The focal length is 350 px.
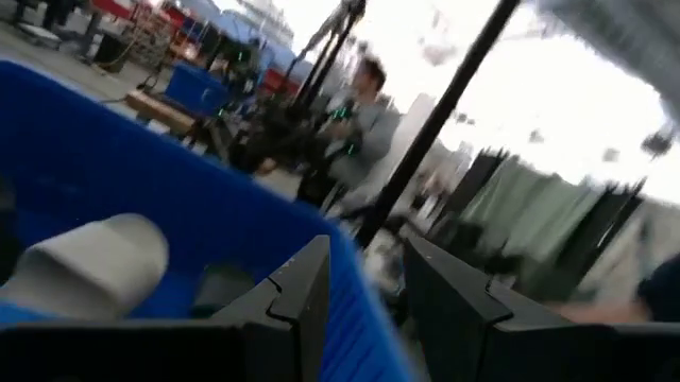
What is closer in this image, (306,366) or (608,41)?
(306,366)

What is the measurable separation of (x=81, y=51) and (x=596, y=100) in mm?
6526

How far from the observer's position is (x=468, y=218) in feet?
10.541

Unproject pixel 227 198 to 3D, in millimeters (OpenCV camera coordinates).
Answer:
(-192, 9, 580)

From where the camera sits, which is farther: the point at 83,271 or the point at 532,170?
the point at 532,170

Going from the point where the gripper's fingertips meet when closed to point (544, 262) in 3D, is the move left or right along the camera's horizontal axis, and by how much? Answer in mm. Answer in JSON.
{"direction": "right", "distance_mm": 1160}

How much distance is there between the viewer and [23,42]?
4.080 meters

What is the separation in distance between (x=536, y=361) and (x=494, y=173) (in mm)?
3422

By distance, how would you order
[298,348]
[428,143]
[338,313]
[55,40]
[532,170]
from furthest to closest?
[55,40] > [532,170] > [428,143] > [338,313] > [298,348]

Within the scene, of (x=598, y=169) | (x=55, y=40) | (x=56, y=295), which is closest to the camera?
(x=56, y=295)

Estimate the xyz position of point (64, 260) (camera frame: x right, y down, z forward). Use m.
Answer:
(-0.254, 0.061, 0.312)

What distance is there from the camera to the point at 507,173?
306.7 centimetres

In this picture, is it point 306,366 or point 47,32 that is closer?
point 306,366

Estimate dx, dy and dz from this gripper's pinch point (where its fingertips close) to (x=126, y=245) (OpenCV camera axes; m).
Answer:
(-0.245, 0.038, 0.264)

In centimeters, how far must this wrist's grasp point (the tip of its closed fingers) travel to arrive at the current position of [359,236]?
79.3

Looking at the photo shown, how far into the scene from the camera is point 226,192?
0.576 m

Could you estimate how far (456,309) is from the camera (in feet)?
0.226

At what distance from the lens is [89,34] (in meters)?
4.822

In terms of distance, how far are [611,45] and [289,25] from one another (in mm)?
3982

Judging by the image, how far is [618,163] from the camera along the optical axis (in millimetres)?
3459

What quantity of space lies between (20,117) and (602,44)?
10.418 ft

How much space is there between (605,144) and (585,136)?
0.625 ft

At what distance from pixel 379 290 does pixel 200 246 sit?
22.64 inches

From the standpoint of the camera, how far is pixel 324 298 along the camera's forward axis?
0.286 ft

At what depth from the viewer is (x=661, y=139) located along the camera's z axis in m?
3.218

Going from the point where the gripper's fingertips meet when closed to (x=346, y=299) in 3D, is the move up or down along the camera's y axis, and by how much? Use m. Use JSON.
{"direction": "down", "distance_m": 0.120}

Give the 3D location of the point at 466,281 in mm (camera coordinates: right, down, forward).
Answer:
(27, 19, 74)
